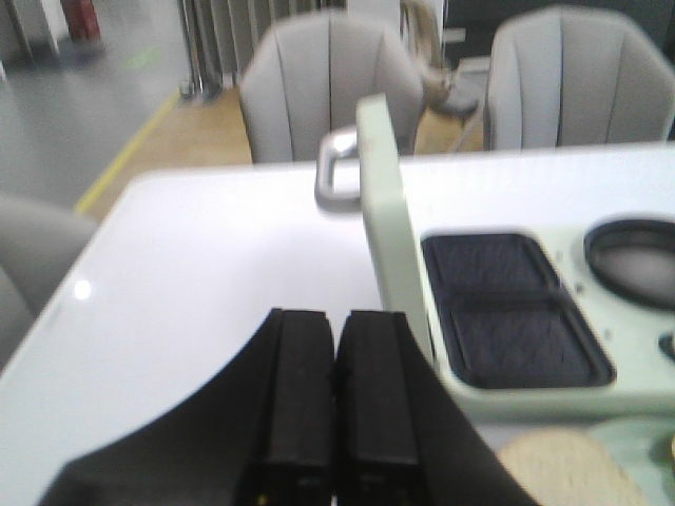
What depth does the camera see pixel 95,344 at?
approximately 58.5 cm
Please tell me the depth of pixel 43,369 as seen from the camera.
approximately 55.6 cm
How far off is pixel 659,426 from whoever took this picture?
approximately 43.7 cm
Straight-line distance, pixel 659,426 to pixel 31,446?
approximately 55.3 cm
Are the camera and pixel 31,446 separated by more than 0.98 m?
no
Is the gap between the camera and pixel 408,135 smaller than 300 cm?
yes
